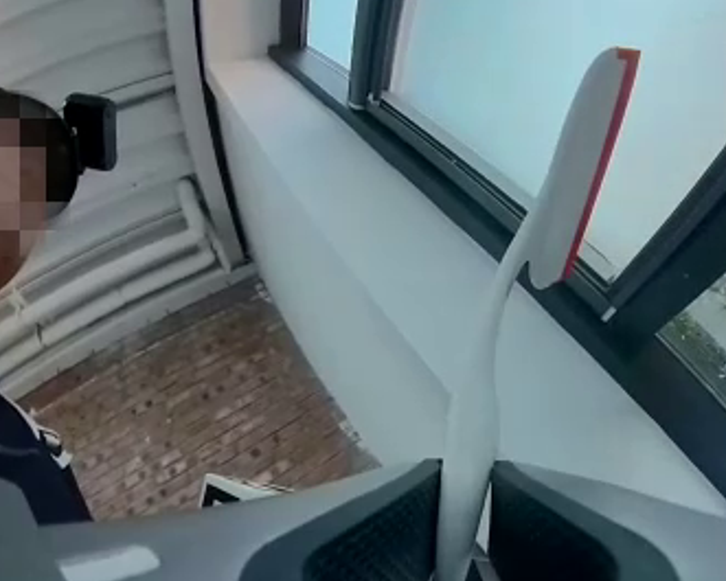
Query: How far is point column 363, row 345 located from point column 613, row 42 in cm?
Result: 68.3 cm
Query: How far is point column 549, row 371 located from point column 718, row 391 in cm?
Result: 34.6 cm
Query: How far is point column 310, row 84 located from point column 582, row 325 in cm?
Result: 105.9 cm
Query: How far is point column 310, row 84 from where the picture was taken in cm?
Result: 101.6 cm
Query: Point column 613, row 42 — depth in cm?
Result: 32.5 cm
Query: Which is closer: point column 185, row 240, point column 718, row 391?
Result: Point column 718, row 391
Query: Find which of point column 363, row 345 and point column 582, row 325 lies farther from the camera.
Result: Point column 363, row 345
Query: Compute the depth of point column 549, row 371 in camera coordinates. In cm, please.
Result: 43.4 cm
